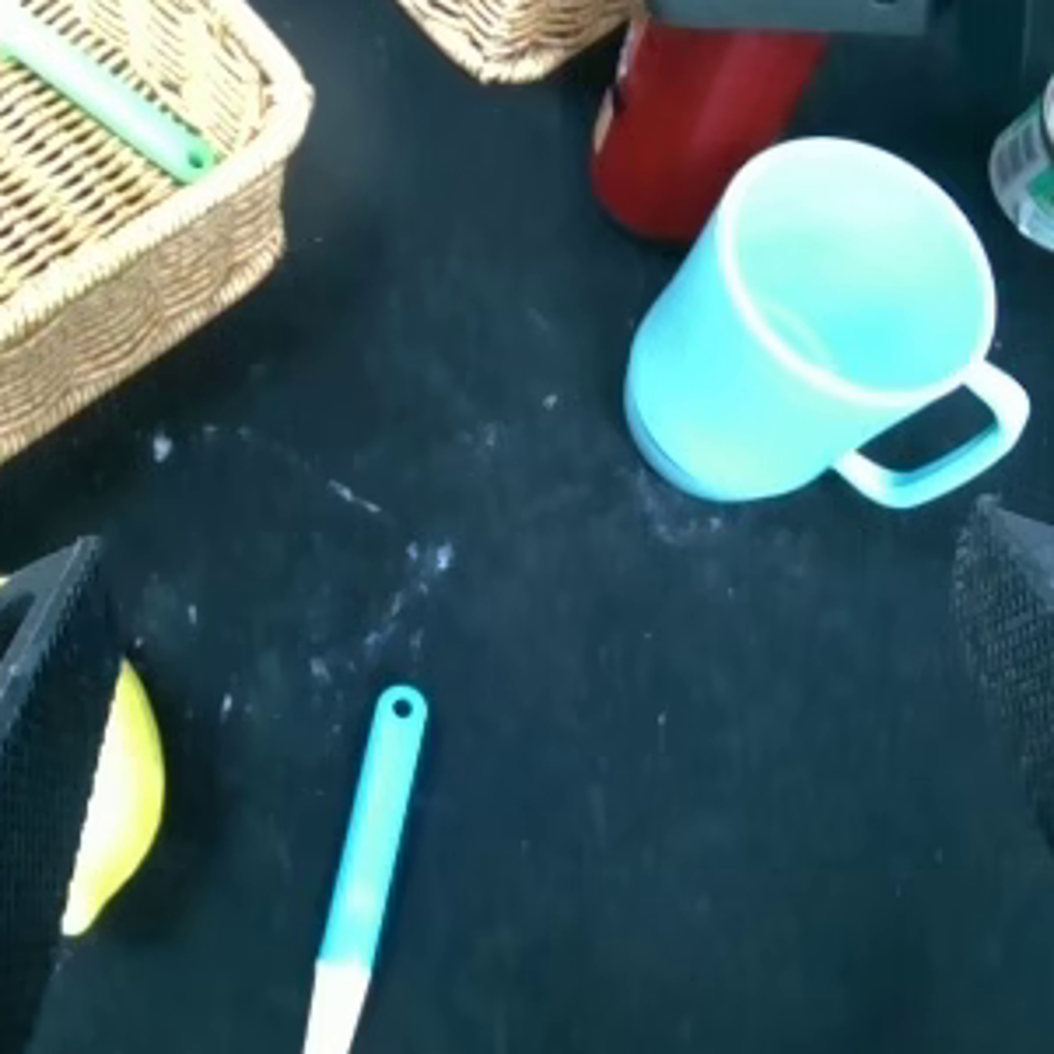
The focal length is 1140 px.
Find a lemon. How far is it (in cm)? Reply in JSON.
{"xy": [127, 779], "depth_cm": 26.8}
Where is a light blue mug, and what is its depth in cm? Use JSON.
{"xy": [821, 323], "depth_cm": 34.8}
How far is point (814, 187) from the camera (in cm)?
31.0
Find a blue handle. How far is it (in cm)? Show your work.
Pixel: (400, 719)
Edge pixels: (345, 963), (407, 686)
Apparent size = sqrt((407 - 345)^2 + (963 - 686)^2) = 284 px
True size ≈ 7.6 cm
Depth = focal length * true size / apparent size = 1140 * 7.6 / 284 = 30.5 cm
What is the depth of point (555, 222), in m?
0.394
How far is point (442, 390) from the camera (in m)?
0.366
